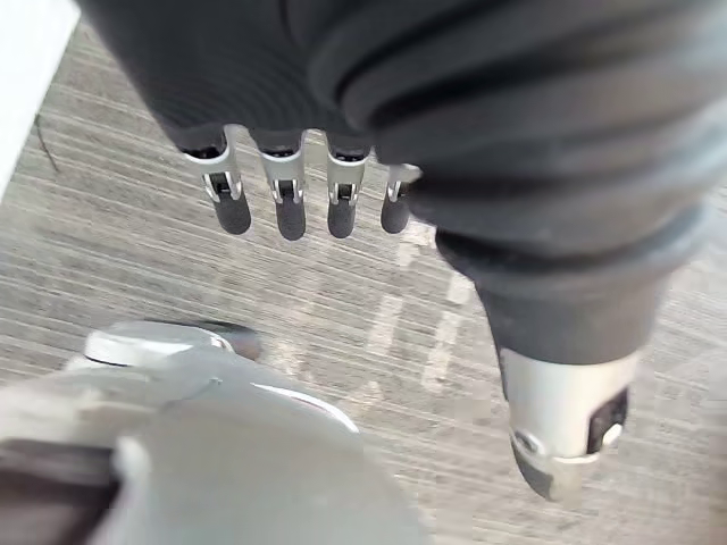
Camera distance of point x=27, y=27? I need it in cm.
I'd say 42.0 centimeters.
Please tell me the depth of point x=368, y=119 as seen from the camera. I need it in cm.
Close to 6.5 centimeters.
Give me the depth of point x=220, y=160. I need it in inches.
Depth: 5.0 inches.
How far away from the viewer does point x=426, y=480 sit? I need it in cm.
Around 64.2 centimeters.
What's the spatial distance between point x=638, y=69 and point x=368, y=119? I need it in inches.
roughly 1.6 inches
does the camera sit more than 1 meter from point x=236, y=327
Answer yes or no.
No
